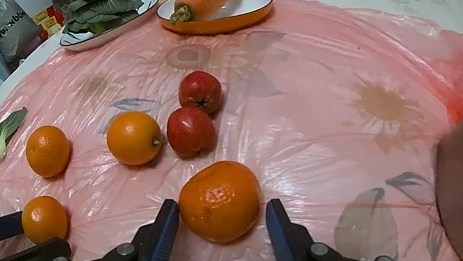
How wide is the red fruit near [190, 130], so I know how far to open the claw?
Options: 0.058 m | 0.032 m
0.032 m
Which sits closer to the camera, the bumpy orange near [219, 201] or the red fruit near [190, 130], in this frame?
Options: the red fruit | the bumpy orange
the bumpy orange
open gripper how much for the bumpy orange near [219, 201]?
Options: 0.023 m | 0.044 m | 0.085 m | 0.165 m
0.044 m
